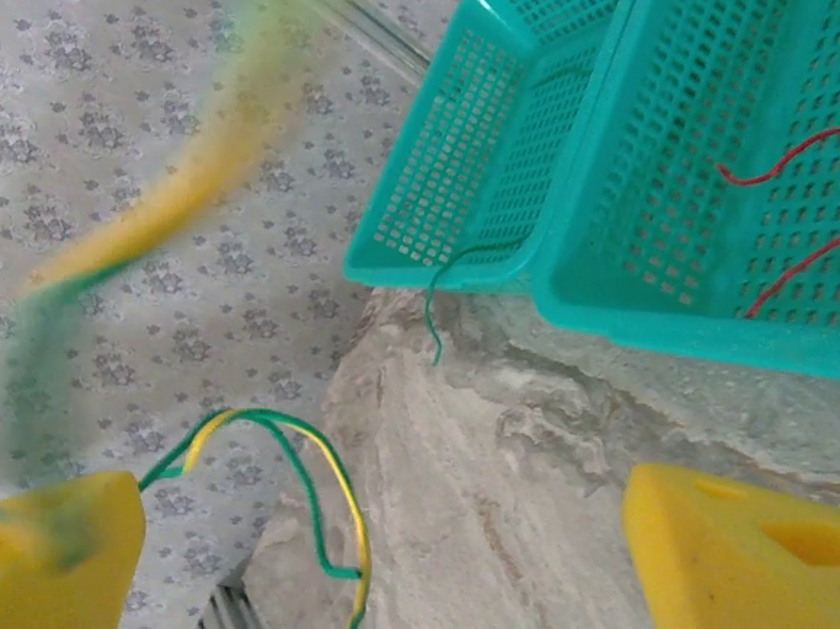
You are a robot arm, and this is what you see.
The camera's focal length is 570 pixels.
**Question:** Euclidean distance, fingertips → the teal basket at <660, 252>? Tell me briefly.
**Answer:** Looks like 0.282 m.

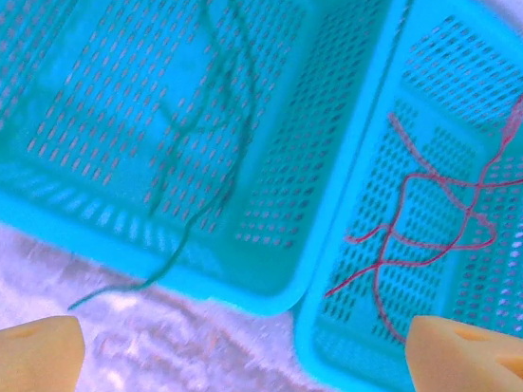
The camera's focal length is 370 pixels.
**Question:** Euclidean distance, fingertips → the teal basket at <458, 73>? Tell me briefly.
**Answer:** Looks like 0.407 m.

